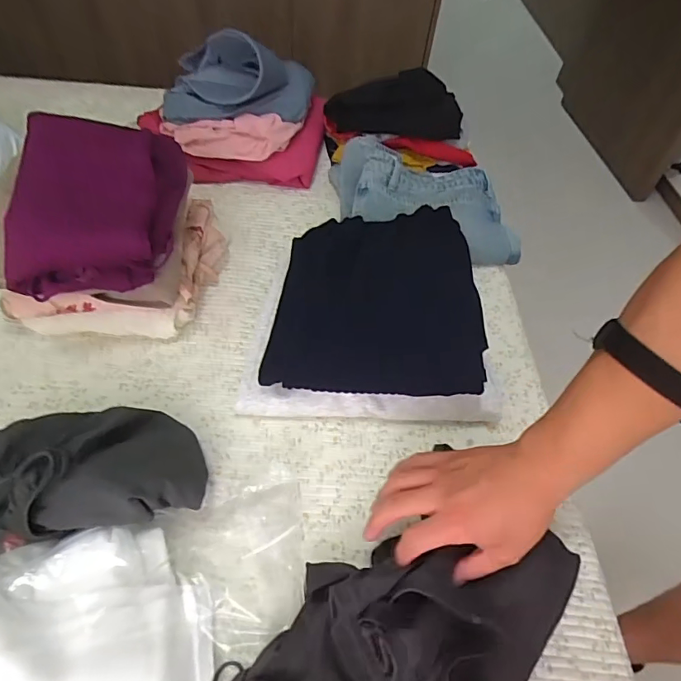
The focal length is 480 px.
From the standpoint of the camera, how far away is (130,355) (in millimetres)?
625

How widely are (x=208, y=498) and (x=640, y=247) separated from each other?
78.67 inches

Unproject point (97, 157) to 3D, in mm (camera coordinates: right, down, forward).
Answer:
(-279, -210, 549)

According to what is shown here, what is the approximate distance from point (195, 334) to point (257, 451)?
196 mm

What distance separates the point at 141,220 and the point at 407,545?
427 mm

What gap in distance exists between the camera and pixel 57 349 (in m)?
0.629

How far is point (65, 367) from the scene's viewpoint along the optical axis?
0.608 metres

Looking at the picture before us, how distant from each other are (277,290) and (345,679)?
43.3cm

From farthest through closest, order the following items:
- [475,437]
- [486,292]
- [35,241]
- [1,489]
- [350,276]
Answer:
[486,292]
[350,276]
[475,437]
[35,241]
[1,489]

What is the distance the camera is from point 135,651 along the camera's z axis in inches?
15.39

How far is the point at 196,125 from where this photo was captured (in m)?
0.818

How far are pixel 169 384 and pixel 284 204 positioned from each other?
403 millimetres

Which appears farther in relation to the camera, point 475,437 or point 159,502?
point 475,437

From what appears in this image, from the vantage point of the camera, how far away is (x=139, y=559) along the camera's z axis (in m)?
0.427

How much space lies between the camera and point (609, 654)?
0.458 metres

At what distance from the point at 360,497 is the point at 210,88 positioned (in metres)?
0.727

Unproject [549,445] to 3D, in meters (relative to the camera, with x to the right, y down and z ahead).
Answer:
(0.164, 0.083, 0.377)

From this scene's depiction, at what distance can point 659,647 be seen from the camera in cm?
70.9

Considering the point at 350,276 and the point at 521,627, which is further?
the point at 350,276

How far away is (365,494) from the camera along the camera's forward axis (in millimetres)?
530

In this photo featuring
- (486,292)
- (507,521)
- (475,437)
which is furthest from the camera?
(486,292)

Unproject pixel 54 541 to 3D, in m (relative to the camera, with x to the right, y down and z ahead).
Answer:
(-0.268, 0.189, 0.448)

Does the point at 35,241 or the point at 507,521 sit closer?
the point at 507,521
